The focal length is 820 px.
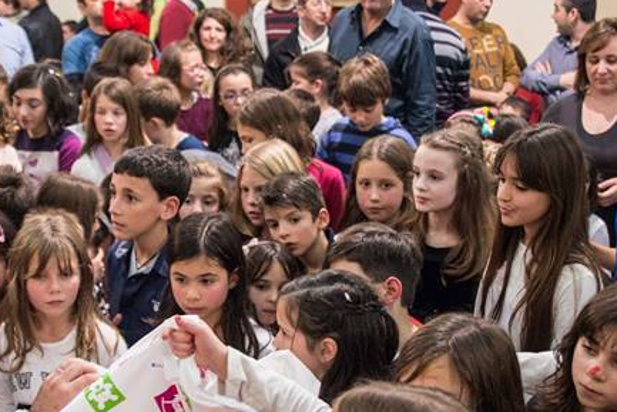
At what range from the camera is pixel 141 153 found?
3077 mm

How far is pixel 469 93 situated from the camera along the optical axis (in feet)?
19.7

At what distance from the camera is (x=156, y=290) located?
294 cm

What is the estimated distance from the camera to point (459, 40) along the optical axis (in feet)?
18.3

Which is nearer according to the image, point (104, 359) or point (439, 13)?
point (104, 359)

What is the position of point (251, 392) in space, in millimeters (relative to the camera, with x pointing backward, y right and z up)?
(-1813, -129, -421)

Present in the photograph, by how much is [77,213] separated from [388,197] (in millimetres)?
1245

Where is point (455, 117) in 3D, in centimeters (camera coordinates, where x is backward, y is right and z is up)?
(-491, 83, 50)

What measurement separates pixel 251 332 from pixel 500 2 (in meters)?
6.47

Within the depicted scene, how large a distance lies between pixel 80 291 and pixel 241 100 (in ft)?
7.35

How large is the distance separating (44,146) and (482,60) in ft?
12.3

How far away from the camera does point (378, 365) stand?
2159 mm

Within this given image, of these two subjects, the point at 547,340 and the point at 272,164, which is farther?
the point at 272,164

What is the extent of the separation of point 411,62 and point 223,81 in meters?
1.07

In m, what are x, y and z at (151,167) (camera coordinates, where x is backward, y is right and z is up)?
(-3.00, -0.58, 0.14)

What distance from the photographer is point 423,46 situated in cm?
481

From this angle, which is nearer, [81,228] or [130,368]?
[130,368]

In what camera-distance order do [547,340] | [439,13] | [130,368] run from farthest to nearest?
1. [439,13]
2. [547,340]
3. [130,368]

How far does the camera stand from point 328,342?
2.09 meters

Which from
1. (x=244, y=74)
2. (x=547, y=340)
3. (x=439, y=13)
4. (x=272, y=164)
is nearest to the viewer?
(x=547, y=340)

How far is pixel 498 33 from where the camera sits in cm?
684

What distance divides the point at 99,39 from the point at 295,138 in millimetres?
3371

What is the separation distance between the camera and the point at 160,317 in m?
2.81
